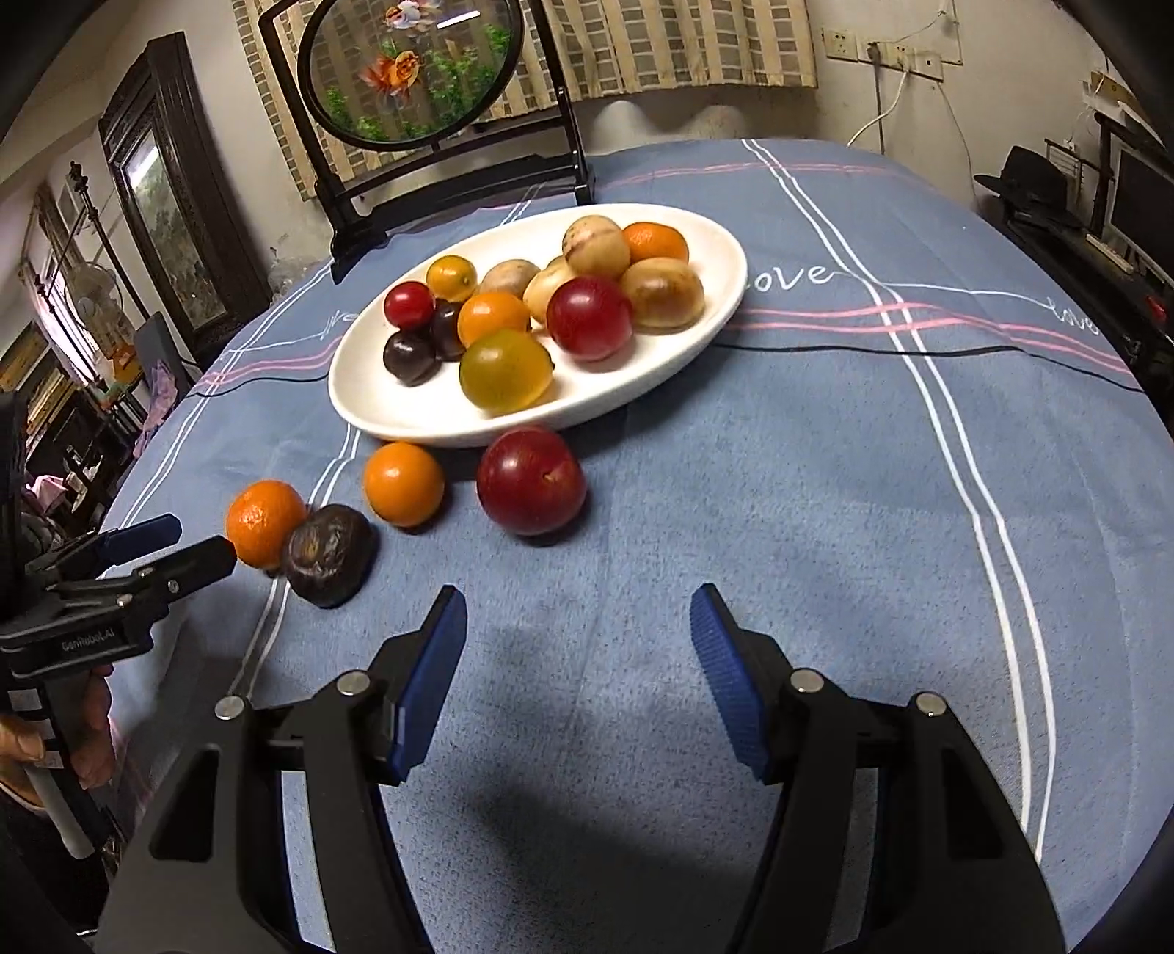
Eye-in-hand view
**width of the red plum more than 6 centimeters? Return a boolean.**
False

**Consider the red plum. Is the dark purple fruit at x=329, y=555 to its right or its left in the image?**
left

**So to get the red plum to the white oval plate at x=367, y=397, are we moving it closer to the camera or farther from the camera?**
farther

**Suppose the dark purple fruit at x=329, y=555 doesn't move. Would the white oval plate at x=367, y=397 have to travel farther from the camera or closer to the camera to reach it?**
closer

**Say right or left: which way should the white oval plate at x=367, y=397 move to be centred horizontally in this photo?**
right

